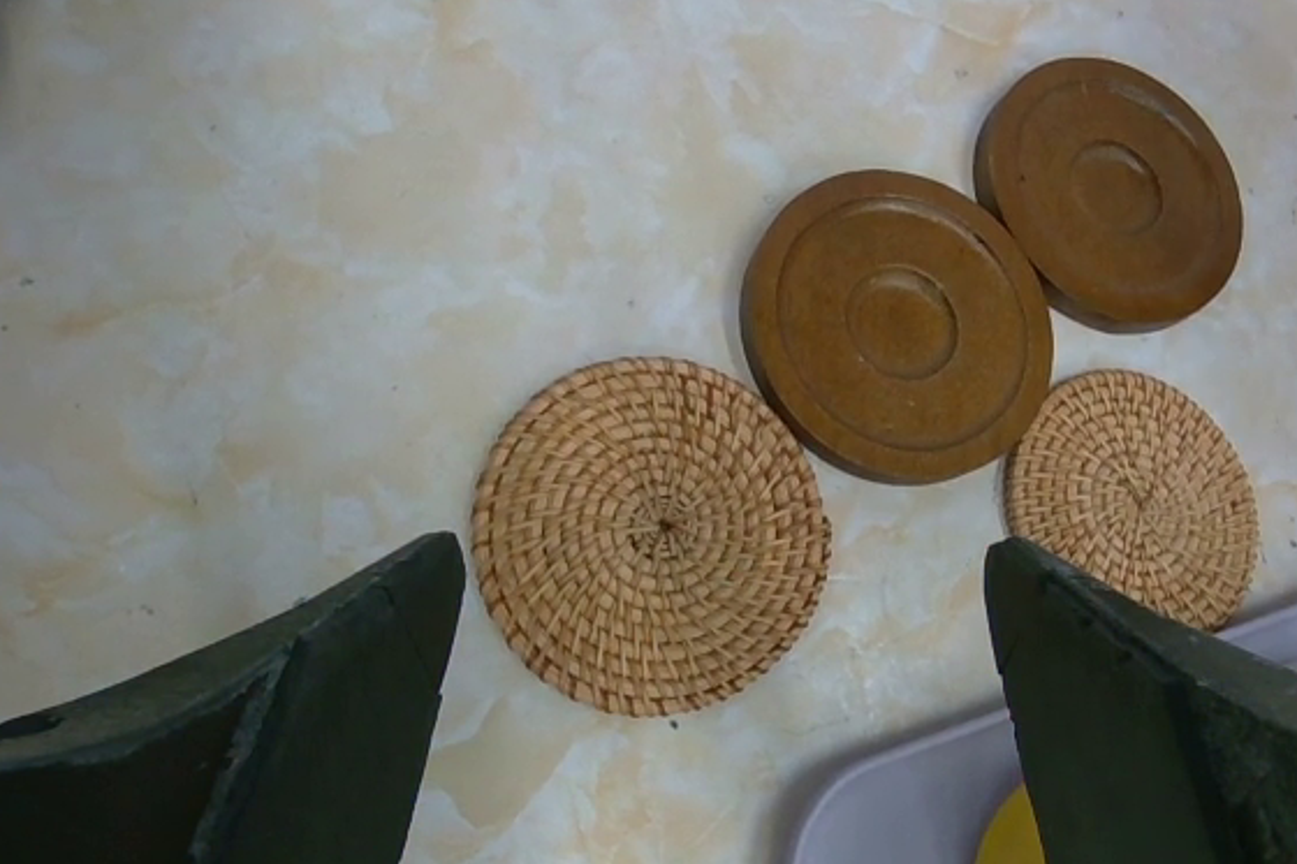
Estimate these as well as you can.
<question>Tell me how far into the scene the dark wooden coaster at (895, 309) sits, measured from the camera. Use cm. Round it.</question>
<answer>30cm</answer>
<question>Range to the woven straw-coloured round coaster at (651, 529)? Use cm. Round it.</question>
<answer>27cm</answer>
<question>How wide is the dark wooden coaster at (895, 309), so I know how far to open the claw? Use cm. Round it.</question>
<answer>11cm</answer>
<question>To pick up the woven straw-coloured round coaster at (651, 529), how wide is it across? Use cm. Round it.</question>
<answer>11cm</answer>
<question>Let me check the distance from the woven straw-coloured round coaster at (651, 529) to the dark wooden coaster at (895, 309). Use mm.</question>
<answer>112mm</answer>
